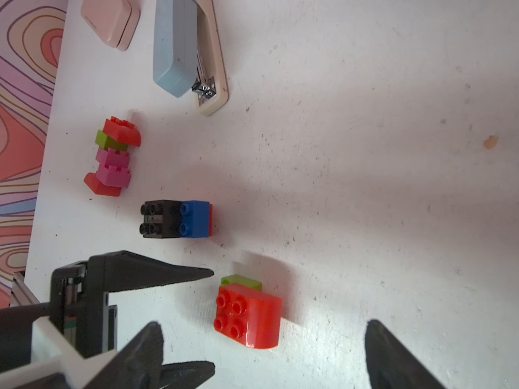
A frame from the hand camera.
The forward offset of the lime green brick seen at (235,279) from the gripper's fingertips along the gripper's pointing direction is 11.2cm.
With respect to the gripper tips, the lateral displacement of the lime green brick seen at (235,279) is 2.9cm left.
With respect to the fingers, the blue brick seen at (195,209) is located on the left.
Along the tool axis, the blue brick seen at (195,209) sits beyond the tool tip by 13.8cm.
